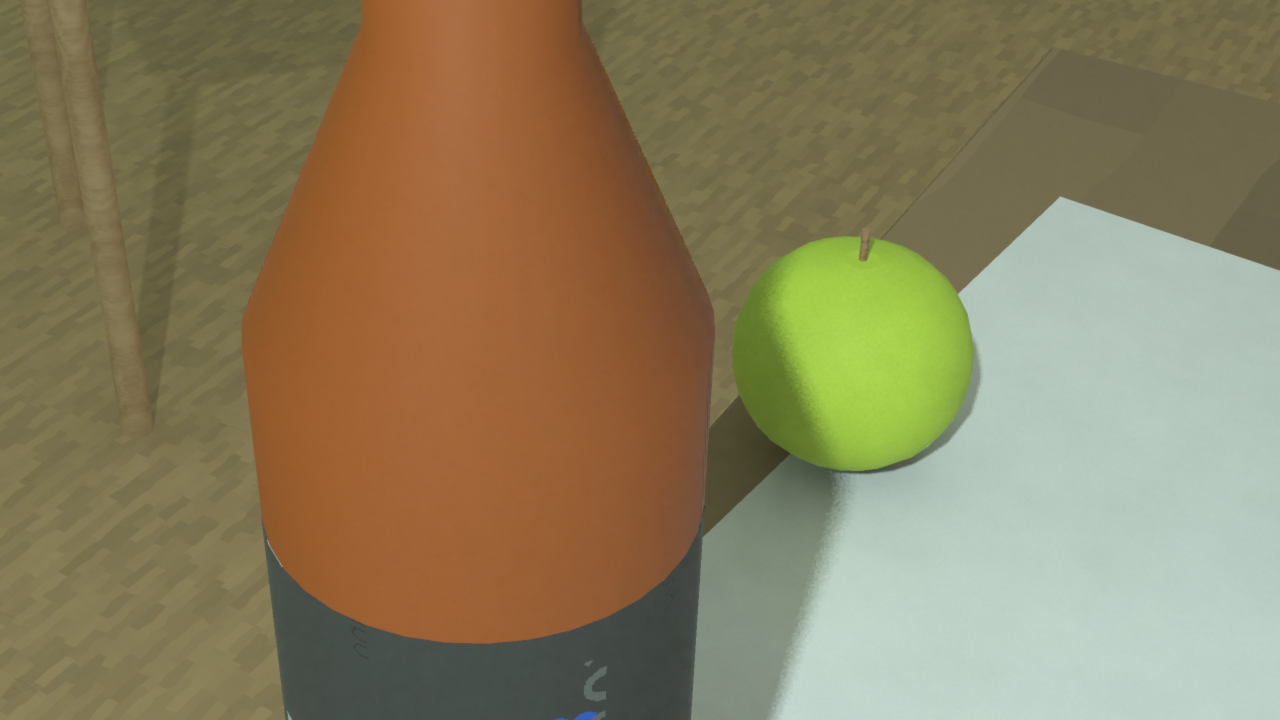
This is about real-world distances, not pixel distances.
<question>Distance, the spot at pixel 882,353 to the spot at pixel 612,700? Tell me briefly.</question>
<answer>Straight line: 23.6 cm.</answer>
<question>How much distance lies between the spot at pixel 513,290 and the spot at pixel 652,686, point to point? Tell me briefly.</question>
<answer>approx 8.5 cm</answer>
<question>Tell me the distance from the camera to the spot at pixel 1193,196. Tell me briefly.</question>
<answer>About 71.1 cm from the camera.</answer>
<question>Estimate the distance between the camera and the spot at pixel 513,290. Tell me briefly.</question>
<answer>The spot at pixel 513,290 sits about 25.9 cm away.</answer>
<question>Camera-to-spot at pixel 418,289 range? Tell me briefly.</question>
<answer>It's 25.8 cm away.</answer>
